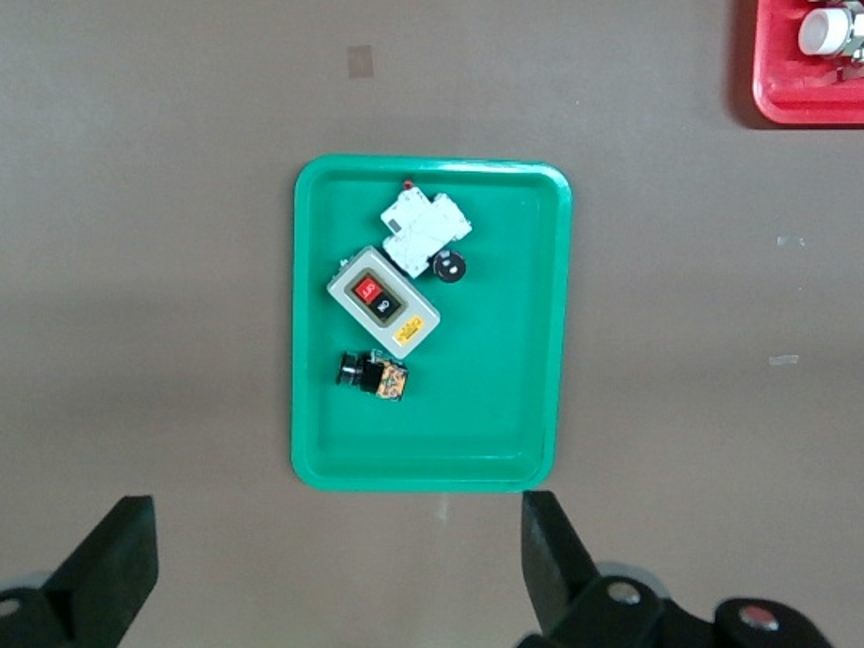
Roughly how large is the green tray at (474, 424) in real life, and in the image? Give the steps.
Physical span ≈ 32.8 cm
Edges: (426, 489), (433, 158)
Apparent span = sqrt((433 - 426)^2 + (489 - 158)^2) = 331 px
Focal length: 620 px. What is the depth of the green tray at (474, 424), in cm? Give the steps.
Distance = focal length * physical span / apparent span = 620 * 32.8 / 331 = 61.4 cm
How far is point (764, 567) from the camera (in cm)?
69.1
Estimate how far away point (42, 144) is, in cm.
58.0
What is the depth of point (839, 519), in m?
0.687
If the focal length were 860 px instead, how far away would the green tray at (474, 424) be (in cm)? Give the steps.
Distance = focal length * physical span / apparent span = 860 * 32.8 / 331 = 85.2 cm
